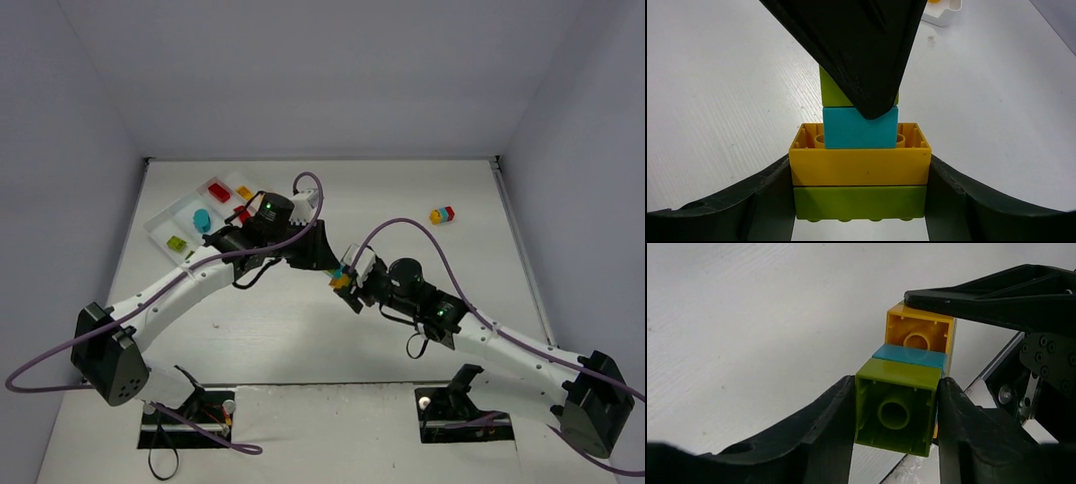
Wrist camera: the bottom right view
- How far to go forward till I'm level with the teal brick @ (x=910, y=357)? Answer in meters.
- 0.01 meters
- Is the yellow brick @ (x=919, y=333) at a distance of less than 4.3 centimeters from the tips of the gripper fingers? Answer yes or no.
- Yes
